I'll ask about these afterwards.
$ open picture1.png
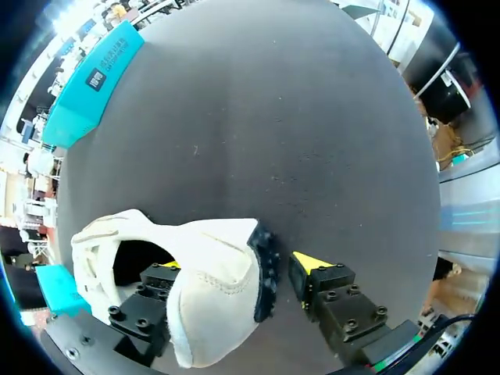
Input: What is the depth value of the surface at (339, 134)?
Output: ~15.5cm.
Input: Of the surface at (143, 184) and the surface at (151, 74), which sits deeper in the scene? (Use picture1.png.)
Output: The surface at (151, 74).
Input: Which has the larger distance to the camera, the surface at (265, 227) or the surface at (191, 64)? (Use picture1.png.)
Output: The surface at (191, 64).
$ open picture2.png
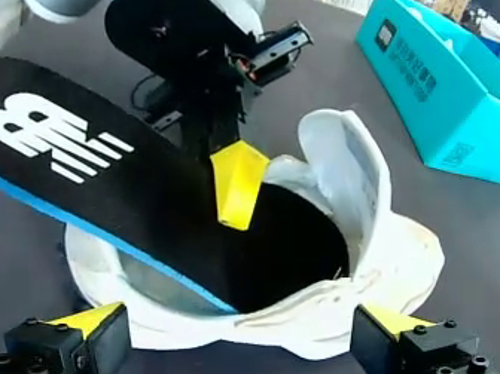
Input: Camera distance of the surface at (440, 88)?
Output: ~36.0cm.
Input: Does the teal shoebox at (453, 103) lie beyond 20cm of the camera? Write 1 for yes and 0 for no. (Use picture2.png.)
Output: 1
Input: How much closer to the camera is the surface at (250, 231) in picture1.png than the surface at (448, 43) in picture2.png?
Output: 31.5cm.
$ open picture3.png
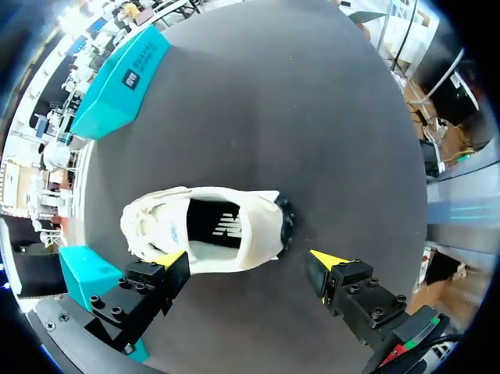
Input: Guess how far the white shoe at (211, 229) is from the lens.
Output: ~20.2cm.
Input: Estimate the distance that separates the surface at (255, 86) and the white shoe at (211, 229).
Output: ~25.6cm.
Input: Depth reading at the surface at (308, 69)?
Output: ~23.8cm.
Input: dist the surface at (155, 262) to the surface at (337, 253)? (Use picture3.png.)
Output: ~21.9cm.
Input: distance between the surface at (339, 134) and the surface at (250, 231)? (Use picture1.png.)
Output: ~14.0cm.
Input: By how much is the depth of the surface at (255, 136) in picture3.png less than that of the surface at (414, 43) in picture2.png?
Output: 16.1cm.
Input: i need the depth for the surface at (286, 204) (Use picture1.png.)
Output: ~15.5cm.
